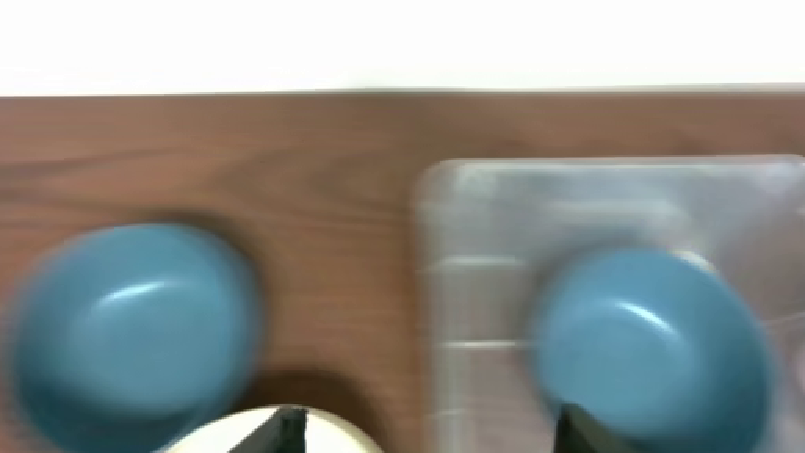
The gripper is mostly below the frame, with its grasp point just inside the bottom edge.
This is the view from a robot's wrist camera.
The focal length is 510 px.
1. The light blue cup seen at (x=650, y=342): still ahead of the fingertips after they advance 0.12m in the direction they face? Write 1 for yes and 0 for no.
1
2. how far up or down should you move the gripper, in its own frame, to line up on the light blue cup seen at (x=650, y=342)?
Down: 0.167m
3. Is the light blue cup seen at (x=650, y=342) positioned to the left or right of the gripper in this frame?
Right
